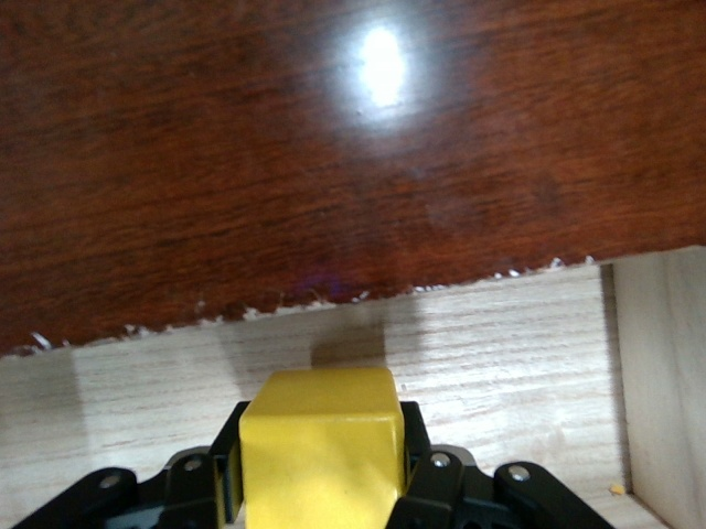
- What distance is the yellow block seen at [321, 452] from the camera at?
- Roughly 12.6 cm.
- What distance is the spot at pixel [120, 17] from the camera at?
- Roughly 9.6 cm.
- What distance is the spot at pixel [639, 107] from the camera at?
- Roughly 9.7 cm.
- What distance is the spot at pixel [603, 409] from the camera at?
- Roughly 18.9 cm.
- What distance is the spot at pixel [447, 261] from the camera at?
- Roughly 9.7 cm.
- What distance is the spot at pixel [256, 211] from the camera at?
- Roughly 9.6 cm.
